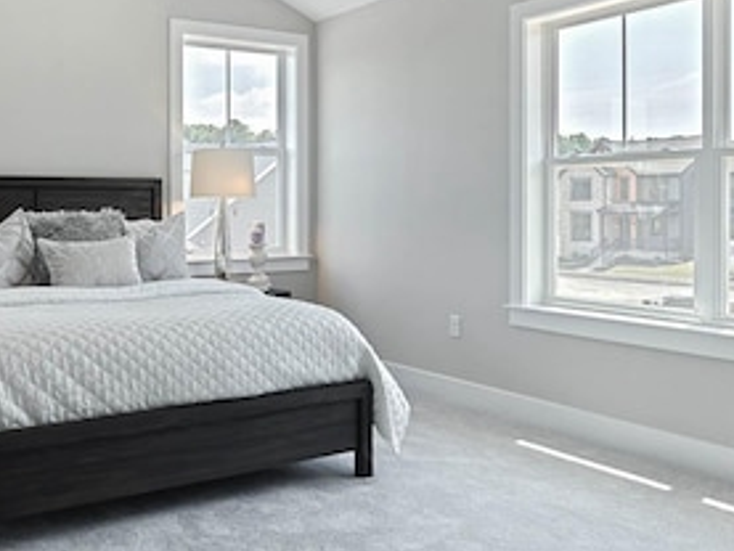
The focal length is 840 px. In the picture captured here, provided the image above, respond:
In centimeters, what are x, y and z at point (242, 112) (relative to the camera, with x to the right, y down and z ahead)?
(-85, -110, 557)

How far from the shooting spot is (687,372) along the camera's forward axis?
3800mm

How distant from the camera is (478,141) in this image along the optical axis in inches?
183

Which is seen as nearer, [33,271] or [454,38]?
[33,271]

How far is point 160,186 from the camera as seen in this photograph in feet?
16.7

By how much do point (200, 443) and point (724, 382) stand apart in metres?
2.16

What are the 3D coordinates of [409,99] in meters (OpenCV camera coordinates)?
(0.24, -1.06, 5.07)

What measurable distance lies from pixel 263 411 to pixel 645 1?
2.55 m

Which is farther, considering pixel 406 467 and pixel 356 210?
pixel 356 210

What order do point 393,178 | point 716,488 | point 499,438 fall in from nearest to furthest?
point 716,488
point 499,438
point 393,178

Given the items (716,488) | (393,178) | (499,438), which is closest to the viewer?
(716,488)

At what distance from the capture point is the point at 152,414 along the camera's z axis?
9.58ft

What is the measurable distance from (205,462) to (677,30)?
277 cm

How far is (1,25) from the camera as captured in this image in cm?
454

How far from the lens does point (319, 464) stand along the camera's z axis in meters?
3.66

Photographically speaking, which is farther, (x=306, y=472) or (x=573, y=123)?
(x=573, y=123)

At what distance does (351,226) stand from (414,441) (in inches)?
75.7

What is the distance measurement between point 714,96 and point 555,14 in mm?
952

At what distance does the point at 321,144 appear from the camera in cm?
576

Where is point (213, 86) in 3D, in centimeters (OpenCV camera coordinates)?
(-103, -125, 543)

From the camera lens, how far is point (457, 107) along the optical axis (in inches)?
188

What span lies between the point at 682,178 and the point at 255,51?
2.95 meters

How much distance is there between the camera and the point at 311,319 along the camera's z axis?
339cm
